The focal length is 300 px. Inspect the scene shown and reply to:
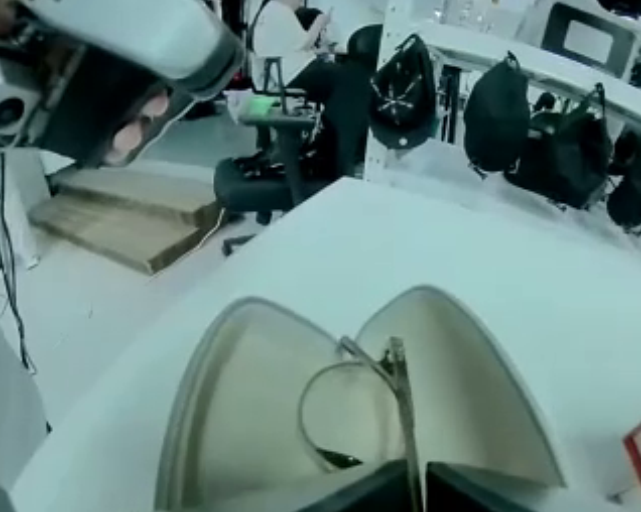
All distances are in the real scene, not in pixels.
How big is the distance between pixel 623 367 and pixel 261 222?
1.40 meters

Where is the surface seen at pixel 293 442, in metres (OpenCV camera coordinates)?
(-0.018, 0.089, 0.136)

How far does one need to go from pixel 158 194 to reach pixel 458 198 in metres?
1.71

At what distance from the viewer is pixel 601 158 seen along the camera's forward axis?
45.0 centimetres

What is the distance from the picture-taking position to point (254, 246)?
0.28 m

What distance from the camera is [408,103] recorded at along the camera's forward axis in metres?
0.63

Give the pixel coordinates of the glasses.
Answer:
(400, 390)

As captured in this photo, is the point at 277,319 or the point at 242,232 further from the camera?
the point at 242,232

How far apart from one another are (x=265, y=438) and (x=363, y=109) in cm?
123.9

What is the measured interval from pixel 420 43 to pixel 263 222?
39.96 inches

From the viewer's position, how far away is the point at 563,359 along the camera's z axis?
16.1 cm

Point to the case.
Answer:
[484,390]

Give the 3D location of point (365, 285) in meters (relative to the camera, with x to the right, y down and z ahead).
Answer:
(0.034, 0.022, 0.235)

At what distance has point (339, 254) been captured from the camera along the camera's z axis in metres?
0.27

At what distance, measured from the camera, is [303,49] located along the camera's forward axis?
5.747 ft

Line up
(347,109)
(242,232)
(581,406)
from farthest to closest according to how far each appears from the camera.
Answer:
(242,232), (347,109), (581,406)

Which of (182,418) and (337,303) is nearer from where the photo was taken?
(182,418)

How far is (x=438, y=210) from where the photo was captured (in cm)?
35.2

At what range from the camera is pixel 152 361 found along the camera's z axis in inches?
7.13
